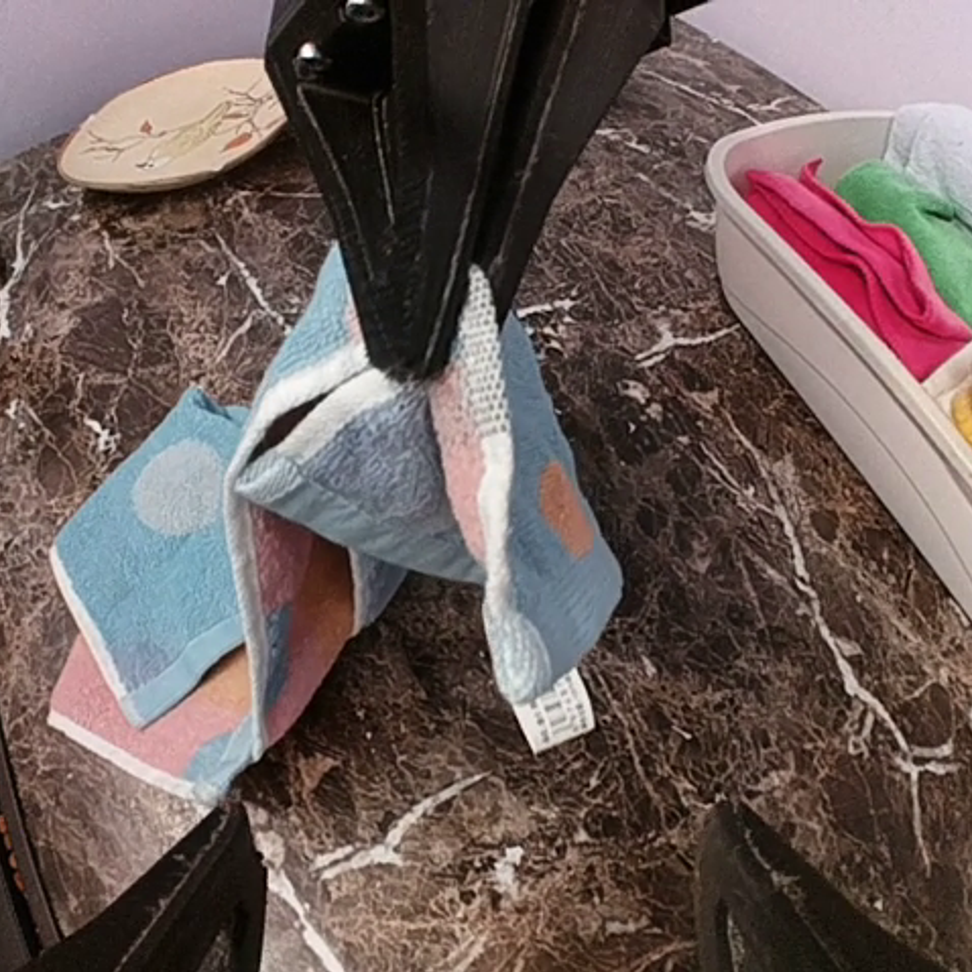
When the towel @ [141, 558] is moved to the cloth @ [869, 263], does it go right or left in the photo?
right
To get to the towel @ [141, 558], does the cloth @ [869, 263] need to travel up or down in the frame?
down
